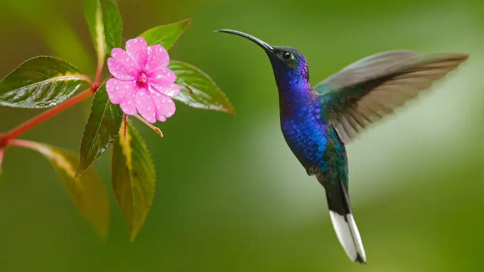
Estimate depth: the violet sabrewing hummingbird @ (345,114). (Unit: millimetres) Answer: 342
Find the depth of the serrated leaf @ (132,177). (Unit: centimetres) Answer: 35.1
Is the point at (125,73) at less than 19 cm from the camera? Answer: No
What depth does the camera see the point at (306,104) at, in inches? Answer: 12.6
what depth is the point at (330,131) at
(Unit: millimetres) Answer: 343
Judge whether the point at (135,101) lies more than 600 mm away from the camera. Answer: No
